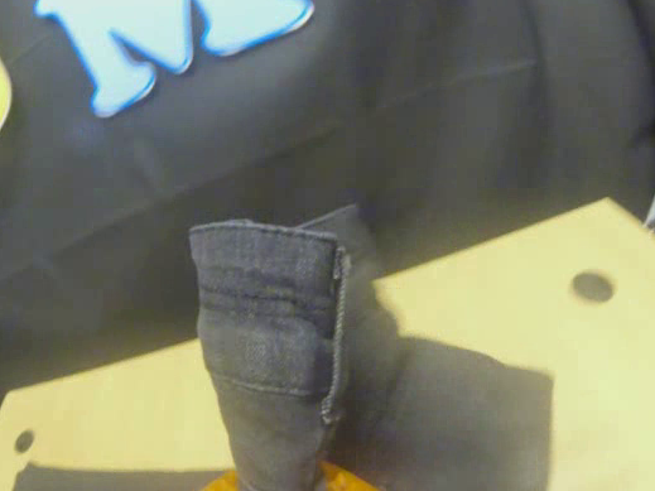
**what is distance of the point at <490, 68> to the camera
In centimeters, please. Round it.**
47 centimeters

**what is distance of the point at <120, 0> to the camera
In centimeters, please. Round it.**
38 centimeters

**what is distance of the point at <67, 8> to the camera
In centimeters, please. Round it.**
37 centimeters

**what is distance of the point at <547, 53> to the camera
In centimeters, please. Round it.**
46 centimeters

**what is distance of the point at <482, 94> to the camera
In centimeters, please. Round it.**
49 centimeters

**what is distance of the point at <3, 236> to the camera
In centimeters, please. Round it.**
50 centimeters

